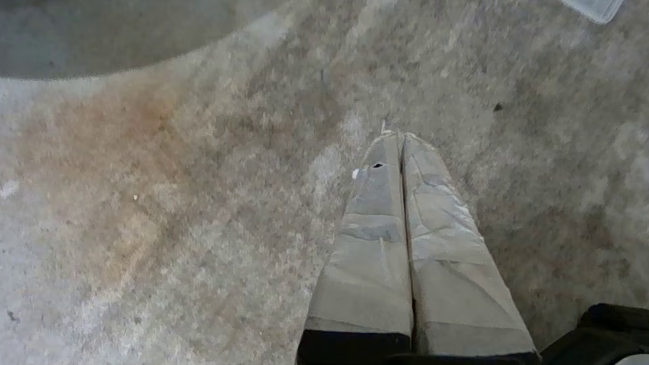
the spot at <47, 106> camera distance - 0.628 m
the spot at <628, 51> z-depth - 0.581 m
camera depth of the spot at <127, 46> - 0.626 m
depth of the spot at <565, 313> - 0.569 m
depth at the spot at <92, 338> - 0.607 m
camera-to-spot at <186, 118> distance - 0.614 m
